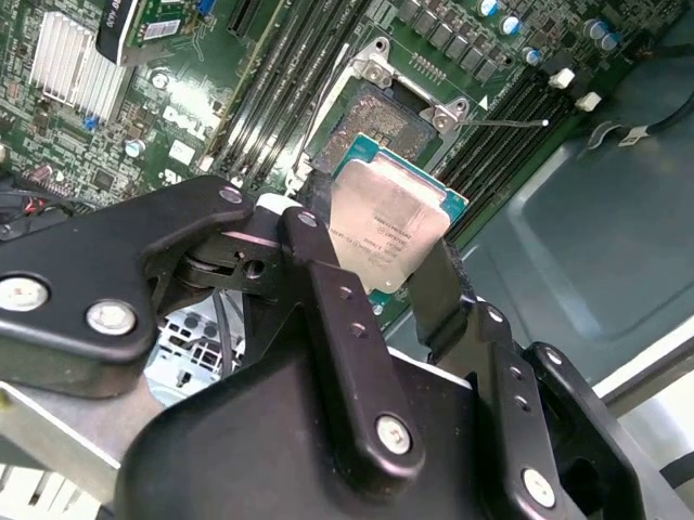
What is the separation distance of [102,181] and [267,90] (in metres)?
0.126

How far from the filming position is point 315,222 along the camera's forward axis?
112mm

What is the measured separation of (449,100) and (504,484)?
0.712 feet

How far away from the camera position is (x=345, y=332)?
0.248 feet

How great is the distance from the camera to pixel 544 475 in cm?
7.0

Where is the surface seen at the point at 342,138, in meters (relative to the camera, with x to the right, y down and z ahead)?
(-0.002, -0.070, 0.251)

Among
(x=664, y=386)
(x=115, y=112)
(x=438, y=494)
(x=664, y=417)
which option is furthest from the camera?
(x=664, y=417)

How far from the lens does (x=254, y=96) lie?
0.239 meters

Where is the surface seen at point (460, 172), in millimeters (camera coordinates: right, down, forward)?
(70, -52, 262)

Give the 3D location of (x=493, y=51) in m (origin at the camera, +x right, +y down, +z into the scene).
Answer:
(0.079, -0.109, 0.226)

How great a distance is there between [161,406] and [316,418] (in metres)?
0.023

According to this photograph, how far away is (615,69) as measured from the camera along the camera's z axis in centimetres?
22.9

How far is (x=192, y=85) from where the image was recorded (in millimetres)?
241

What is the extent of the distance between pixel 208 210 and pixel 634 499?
102 millimetres

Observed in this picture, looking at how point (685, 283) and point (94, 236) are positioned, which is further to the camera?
point (685, 283)

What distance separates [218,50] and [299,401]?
221 millimetres

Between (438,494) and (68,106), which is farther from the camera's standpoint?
(68,106)

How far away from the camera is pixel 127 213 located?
0.081m

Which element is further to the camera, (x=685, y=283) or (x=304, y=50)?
(x=304, y=50)

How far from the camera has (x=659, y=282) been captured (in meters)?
0.157

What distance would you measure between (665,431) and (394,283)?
26.9cm

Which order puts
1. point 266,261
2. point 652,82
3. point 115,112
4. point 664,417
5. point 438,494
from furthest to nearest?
point 664,417 → point 115,112 → point 652,82 → point 266,261 → point 438,494

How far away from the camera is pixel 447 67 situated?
0.760 feet
